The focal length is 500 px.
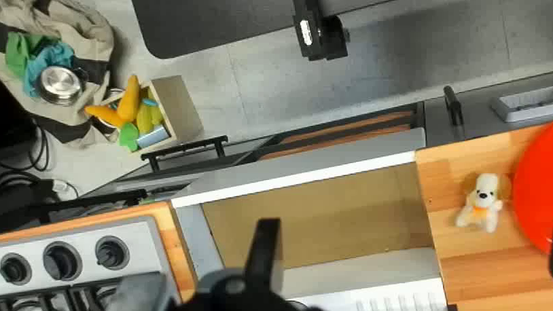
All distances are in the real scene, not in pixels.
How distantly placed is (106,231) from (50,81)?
70.2 centimetres

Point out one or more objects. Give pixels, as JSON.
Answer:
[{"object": "stove", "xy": [65, 260]}]

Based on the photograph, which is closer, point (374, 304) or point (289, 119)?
point (374, 304)

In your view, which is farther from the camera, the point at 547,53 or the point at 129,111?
the point at 129,111

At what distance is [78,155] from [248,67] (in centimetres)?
59.5

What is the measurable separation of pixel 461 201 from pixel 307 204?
0.230 m

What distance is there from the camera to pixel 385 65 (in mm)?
1113

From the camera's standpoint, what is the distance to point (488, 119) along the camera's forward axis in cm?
65.6

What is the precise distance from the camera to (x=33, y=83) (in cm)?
130.8

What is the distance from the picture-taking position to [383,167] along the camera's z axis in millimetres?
605

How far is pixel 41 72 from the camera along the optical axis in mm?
1301

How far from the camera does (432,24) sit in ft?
3.487

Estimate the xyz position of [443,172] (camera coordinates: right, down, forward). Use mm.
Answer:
(194, 20, 563)

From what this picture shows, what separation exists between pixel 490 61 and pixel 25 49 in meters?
1.102

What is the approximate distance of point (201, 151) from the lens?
1153mm

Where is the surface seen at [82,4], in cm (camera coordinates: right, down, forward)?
(-47.8, -37.6, 133.6)

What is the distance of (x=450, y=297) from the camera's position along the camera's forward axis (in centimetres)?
59.5

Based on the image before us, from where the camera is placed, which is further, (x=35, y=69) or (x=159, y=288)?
(x=35, y=69)
